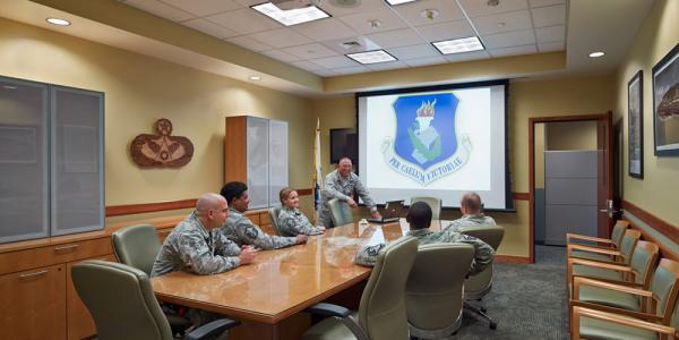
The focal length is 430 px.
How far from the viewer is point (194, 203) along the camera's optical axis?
17.9 ft

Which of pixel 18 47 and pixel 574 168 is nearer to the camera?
pixel 18 47

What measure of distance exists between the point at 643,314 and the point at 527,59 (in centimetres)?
424

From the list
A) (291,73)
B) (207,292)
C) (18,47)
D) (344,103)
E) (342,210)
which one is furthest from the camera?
(344,103)

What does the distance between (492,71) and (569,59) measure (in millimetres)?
1118

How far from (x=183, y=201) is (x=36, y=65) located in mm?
2115

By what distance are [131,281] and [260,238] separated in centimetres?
159

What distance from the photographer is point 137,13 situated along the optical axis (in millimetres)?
4070

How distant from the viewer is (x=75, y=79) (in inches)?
163

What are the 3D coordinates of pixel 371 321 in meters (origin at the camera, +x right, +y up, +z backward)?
(0.16, -0.74, -2.13)

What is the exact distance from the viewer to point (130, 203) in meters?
4.66

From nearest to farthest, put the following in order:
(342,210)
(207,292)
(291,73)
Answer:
1. (207,292)
2. (342,210)
3. (291,73)

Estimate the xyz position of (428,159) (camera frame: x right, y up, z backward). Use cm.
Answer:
(141, 17, -689)

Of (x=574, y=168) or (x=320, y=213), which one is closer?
(x=320, y=213)

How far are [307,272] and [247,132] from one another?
344 cm

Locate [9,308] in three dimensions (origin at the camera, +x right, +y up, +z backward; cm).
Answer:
(-239, -100, -314)

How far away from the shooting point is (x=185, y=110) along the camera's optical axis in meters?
5.35

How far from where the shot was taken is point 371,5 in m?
4.07

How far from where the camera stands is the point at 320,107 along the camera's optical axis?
791 centimetres

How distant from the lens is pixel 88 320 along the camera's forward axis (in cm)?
365

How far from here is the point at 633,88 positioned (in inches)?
161

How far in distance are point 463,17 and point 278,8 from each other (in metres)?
1.85

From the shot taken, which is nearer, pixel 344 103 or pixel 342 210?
pixel 342 210
